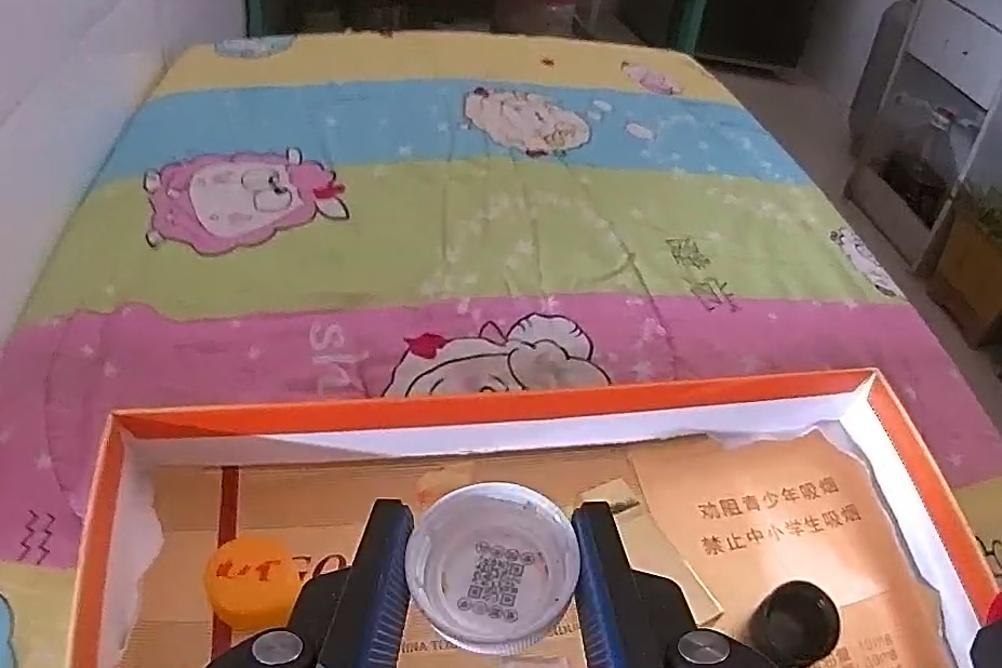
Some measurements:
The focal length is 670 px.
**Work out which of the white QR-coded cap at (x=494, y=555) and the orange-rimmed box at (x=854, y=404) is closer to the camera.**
The white QR-coded cap is nearer the lens.

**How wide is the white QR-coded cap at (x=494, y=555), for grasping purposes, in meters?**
My estimate is 0.029m.

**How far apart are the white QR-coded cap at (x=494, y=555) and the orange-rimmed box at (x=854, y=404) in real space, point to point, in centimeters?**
My estimate is 21.5cm.

